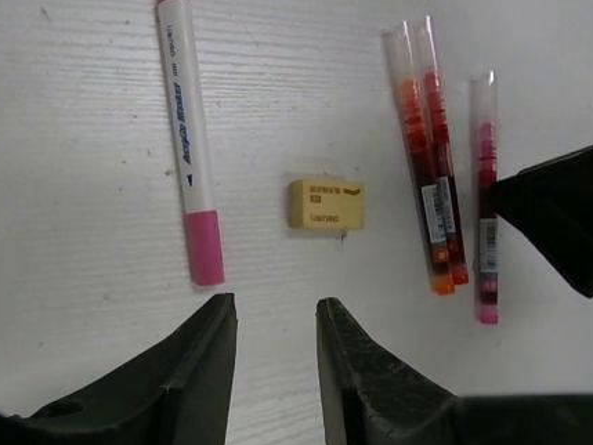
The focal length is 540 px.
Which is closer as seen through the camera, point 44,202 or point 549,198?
point 44,202

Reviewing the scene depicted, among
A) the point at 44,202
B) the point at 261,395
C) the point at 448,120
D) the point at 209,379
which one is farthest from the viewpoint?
the point at 448,120

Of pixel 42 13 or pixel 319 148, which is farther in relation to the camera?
pixel 319 148

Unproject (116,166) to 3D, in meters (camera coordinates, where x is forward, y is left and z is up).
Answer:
(0.211, 0.070, 0.022)

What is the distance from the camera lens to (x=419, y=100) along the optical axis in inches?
11.06

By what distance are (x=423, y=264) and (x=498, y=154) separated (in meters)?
0.085

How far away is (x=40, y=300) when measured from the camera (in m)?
0.195

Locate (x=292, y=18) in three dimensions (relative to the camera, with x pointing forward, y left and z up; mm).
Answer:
(253, 2, 94)

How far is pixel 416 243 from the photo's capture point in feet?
0.920

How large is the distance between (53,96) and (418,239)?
0.182m

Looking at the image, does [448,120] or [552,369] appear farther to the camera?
[552,369]

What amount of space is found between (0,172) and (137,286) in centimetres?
6.4

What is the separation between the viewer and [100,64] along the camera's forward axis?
0.693 ft

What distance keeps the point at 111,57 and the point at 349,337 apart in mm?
160

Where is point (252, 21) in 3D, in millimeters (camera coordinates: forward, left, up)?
(243, 20, 89)

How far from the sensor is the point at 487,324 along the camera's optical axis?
0.988 feet

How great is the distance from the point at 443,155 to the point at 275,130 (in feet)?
0.306

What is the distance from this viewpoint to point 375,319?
0.265 m

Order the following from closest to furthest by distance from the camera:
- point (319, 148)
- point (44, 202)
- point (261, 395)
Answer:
point (44, 202) → point (261, 395) → point (319, 148)

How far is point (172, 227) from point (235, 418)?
86 mm

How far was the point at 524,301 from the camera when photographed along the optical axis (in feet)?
1.039

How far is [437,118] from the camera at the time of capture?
28.3cm

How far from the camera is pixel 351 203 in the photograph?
0.808ft
